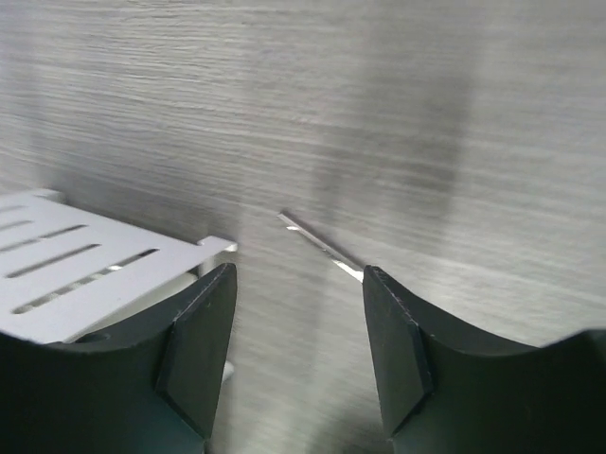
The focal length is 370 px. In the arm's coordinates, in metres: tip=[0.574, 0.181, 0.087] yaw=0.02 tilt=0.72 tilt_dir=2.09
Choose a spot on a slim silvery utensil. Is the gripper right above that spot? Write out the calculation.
Slim silvery utensil: pixel (322, 248)
Going straight down, the gripper lands at: (344, 232)
Gap right in the image ≈ -0.013 m
Gap up in the image ≈ -0.011 m
Image right, in the arm's axes = (cos(yaw), sin(yaw)) = (cos(0.02), sin(0.02)) = (1.000, 0.020)
Image up, in the arm's axes = (-sin(yaw), cos(yaw)) = (-0.020, 1.000)
Move = gap right * image right + gap up * image up = -0.013 * (1.000, 0.020) + (-0.011) * (-0.020, 1.000) = (-0.013, -0.011) m
Goal = tip + move = (0.574, 0.181) + (-0.013, -0.011) = (0.561, 0.170) m
Length of the move = sqrt((-0.013)^2 + (-0.011)^2) = 0.017 m
Lined up (within 0.02 m)? 0.017 < 0.02, so yes
